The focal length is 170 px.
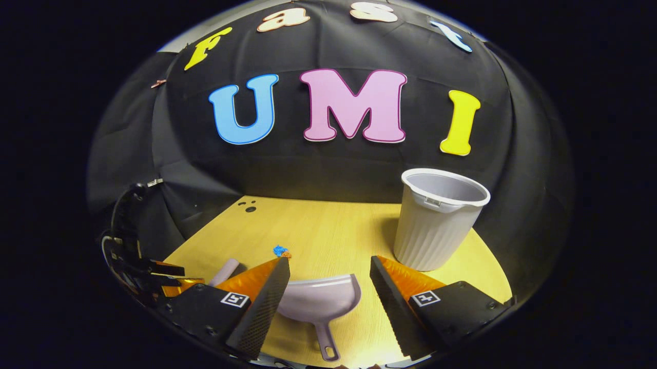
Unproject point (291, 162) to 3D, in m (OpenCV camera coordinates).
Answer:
(-0.152, -0.121, 0.644)

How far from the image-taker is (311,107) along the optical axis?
1.698ft

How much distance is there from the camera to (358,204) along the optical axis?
2.461 feet

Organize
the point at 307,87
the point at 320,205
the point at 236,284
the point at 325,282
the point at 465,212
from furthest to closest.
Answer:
1. the point at 320,205
2. the point at 307,87
3. the point at 325,282
4. the point at 465,212
5. the point at 236,284

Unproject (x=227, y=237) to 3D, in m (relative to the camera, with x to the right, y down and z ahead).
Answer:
(-0.367, 0.197, 0.483)

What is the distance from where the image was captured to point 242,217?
2.020 ft

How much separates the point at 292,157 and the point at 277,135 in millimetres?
115

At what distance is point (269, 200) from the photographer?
79.0 cm

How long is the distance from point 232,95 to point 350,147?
0.547 meters

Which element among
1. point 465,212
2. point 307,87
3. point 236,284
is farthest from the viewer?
point 307,87

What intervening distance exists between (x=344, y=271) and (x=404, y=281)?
0.337m

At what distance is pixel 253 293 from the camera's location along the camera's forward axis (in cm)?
7.4

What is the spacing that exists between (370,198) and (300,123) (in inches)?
17.82

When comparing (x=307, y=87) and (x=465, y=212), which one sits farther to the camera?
(x=307, y=87)

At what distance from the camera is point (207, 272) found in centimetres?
30.8

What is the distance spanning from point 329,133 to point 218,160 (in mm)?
544

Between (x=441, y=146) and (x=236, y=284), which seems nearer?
(x=236, y=284)

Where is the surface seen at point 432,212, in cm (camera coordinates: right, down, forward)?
(19.7, 5.2, 26.6)

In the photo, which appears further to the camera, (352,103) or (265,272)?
(352,103)

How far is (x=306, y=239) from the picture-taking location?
50.8cm

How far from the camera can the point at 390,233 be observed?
1.735ft

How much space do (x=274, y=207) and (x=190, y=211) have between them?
1.740ft

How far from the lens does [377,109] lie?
19.43 inches
